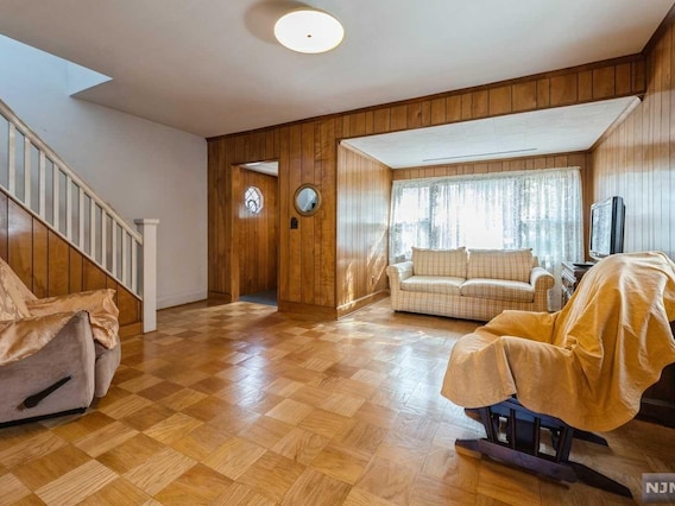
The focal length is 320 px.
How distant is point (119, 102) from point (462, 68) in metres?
3.63

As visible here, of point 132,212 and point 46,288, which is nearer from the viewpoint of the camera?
point 46,288

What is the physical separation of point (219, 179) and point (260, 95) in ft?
6.24

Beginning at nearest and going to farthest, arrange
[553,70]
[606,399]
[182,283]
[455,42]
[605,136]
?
[606,399] → [455,42] → [553,70] → [605,136] → [182,283]

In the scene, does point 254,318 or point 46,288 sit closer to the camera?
point 46,288

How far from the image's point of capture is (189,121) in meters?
4.15

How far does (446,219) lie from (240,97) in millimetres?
3644

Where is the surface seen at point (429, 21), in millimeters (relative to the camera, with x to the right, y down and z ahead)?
(614, -1546, 2146)

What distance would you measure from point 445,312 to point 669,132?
261 cm

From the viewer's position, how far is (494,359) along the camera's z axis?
4.36 feet

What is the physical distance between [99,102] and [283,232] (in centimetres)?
254

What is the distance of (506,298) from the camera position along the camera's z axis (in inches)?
149

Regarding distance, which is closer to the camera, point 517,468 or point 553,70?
point 517,468

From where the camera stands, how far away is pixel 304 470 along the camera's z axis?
1.39 m

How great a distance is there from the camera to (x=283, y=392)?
207 centimetres

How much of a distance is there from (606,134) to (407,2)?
3.27m

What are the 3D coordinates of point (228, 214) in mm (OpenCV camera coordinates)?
(-1647, -580, 4787)

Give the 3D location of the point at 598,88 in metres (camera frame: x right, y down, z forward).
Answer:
(2.16, -1.37, 2.68)

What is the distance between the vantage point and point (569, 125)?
3528mm

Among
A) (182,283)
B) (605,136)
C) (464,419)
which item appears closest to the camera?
(464,419)

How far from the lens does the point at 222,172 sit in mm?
4809

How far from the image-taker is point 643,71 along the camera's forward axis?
254 centimetres

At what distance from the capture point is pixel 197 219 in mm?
4830
